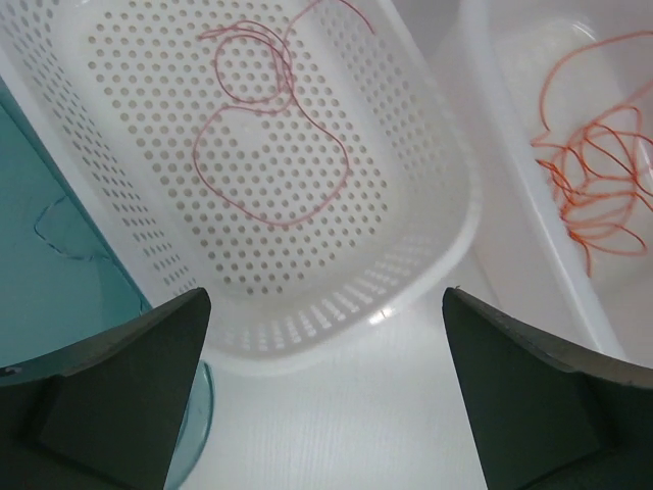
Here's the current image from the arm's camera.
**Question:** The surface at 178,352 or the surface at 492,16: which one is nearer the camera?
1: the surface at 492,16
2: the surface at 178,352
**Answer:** 2

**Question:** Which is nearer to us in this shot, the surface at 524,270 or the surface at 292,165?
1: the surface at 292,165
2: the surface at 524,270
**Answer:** 2

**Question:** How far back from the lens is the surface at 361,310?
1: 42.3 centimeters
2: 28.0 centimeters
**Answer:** 2

